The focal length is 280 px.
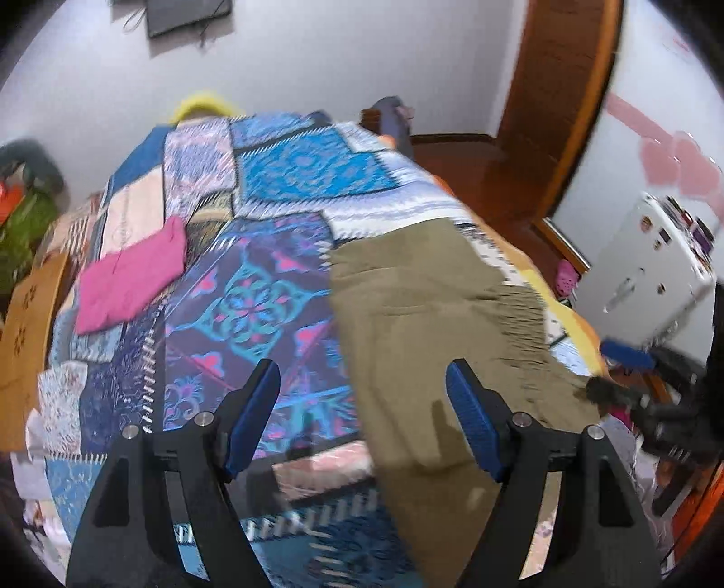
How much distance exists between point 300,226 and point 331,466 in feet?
0.846

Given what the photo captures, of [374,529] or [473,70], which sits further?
[473,70]

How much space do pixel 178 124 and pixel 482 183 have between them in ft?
5.261

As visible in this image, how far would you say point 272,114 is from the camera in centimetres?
57.4

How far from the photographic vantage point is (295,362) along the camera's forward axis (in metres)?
0.208

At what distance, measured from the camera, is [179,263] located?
0.317 metres

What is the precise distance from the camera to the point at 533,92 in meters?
1.309

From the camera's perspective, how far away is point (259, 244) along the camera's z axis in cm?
29.1

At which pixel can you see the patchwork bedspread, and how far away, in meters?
[254, 298], 0.251 meters

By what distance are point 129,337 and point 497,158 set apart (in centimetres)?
229.4

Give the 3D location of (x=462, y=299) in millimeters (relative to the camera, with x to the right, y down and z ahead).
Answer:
(81, 6, 219)

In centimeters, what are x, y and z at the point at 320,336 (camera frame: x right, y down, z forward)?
(-3.6, 3.7, 22.8)

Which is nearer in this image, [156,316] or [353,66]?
[156,316]

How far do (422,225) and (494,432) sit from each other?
30.8 cm

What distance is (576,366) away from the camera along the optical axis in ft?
0.808

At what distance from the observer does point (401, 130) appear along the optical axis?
133.3cm

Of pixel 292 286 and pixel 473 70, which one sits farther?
pixel 473 70

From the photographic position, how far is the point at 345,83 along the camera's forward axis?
122.0cm
